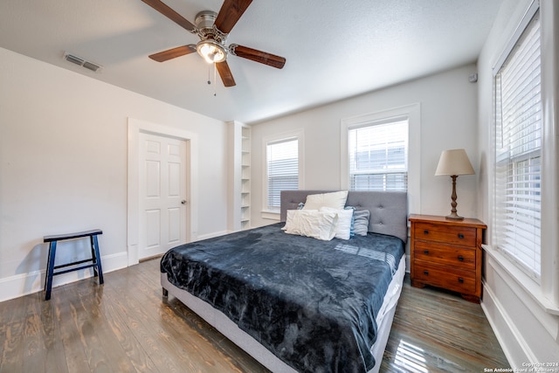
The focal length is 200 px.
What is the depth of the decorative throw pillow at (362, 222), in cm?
256.2
